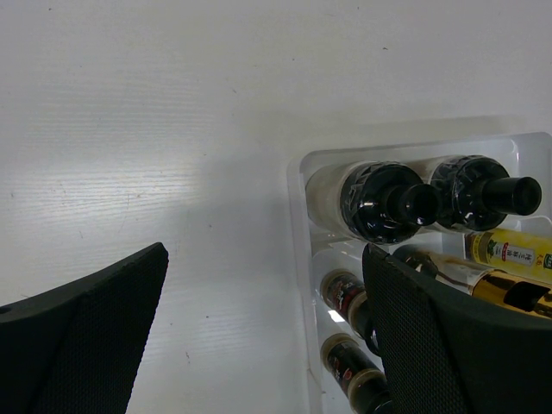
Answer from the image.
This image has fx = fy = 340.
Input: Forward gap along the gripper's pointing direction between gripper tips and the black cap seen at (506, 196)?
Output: Close to 6.1 cm.
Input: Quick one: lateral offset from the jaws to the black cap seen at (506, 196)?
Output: 15.1 cm right to line up with the black cap seen at (506, 196).
